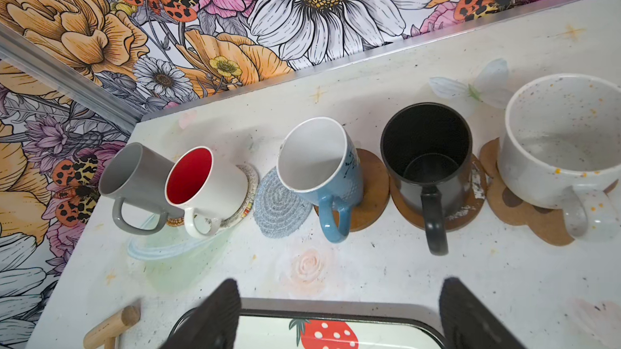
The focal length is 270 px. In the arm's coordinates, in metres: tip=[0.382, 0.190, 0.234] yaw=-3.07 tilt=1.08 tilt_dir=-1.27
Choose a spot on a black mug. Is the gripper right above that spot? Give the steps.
Black mug: pixel (427, 142)
Spot straight below the gripper: (420, 311)
Gap right in the image ≈ 0.039 m
Gap up in the image ≈ 0.157 m
Image right, in the arm's axes = (cos(yaw), sin(yaw)) = (cos(-3.07), sin(-3.07)) = (-0.997, -0.072)
Image up, in the arm's axes = (-sin(yaw), cos(yaw)) = (0.072, -0.997)
Move = gap right × image right + gap up × image up = 0.039 × (-0.997, -0.072) + 0.157 × (0.072, -0.997) = (-0.028, -0.159) m
Target = tip + move = (0.382, 0.190) + (-0.028, -0.159) = (0.354, 0.031) m
Length of the move = √((-0.028)² + (-0.159)²) = 0.161 m
Lined up (within 0.02 m)? 0.161 ≥ 0.02, so no
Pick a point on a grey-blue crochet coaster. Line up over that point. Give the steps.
Grey-blue crochet coaster: pixel (282, 210)
Spot straight below the gripper: (420, 311)
Gap right in the image ≈ -0.175 m
Gap up in the image ≈ 0.120 m
Image right, in the arm's axes = (cos(yaw), sin(yaw)) = (cos(-3.07), sin(-3.07)) = (-0.997, -0.072)
Image up, in the arm's axes = (-sin(yaw), cos(yaw)) = (0.072, -0.997)
Move = gap right × image right + gap up × image up = -0.175 × (-0.997, -0.072) + 0.120 × (0.072, -0.997) = (0.183, -0.107) m
Target = tip + move = (0.382, 0.190) + (0.183, -0.107) = (0.565, 0.083) m
Length of the move = √(0.183² + (-0.107)²) = 0.212 m
Lined up to begin with (within 0.02 m)? 0.212 ≥ 0.02, so no
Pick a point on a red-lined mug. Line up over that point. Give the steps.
Red-lined mug: pixel (206, 185)
Spot straight below the gripper: (420, 311)
Gap right in the image ≈ -0.244 m
Gap up in the image ≈ 0.136 m
Image right, in the arm's axes = (cos(yaw), sin(yaw)) = (cos(-3.07), sin(-3.07)) = (-0.997, -0.072)
Image up, in the arm's axes = (-sin(yaw), cos(yaw)) = (0.072, -0.997)
Move = gap right × image right + gap up × image up = -0.244 × (-0.997, -0.072) + 0.136 × (0.072, -0.997) = (0.253, -0.118) m
Target = tip + move = (0.382, 0.190) + (0.253, -0.118) = (0.635, 0.072) m
Length of the move = √(0.253² + (-0.118)²) = 0.279 m
Lined up to begin with (within 0.02 m)? 0.279 ≥ 0.02, so no
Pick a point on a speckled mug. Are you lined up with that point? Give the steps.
Speckled mug: pixel (585, 132)
Spot straight below the gripper: (420, 311)
Gap right in the image ≈ 0.181 m
Gap up in the image ≈ 0.133 m
Image right, in the arm's axes = (cos(yaw), sin(yaw)) = (cos(-3.07), sin(-3.07)) = (-0.997, -0.072)
Image up, in the arm's axes = (-sin(yaw), cos(yaw)) = (0.072, -0.997)
Move = gap right × image right + gap up × image up = 0.181 × (-0.997, -0.072) + 0.133 × (0.072, -0.997) = (-0.171, -0.146) m
Target = tip + move = (0.382, 0.190) + (-0.171, -0.146) = (0.211, 0.044) m
Length of the move = √((-0.171)² + (-0.146)²) = 0.225 m
Lined up (within 0.02 m)? 0.225 ≥ 0.02, so no
